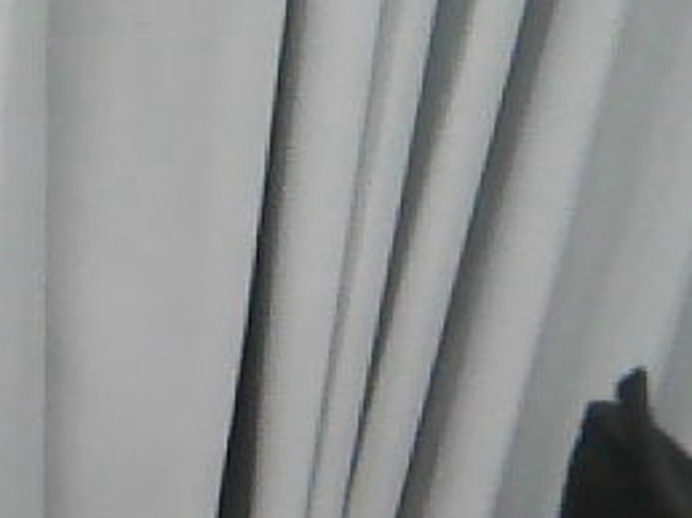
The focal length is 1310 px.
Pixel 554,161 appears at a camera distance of 66.5 centimeters.
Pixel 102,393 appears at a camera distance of 58.3 centimeters.
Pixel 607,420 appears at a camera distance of 11.1 centimeters.
